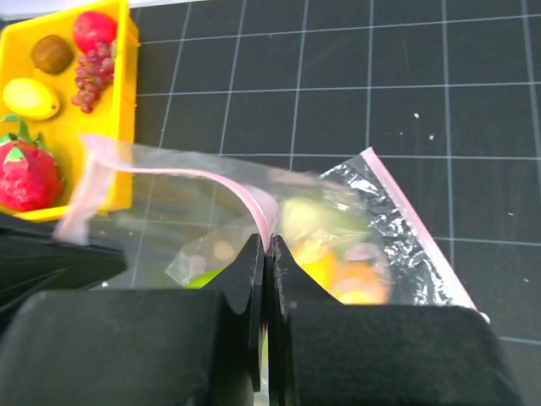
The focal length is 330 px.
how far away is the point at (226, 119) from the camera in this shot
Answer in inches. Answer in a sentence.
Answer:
Along the camera's viewing axis, the point at (226, 119) is 20.2 in out.
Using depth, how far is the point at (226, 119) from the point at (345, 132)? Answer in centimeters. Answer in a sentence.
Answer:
The direct distance between the point at (226, 119) and the point at (345, 132) works out to 18.2 cm.
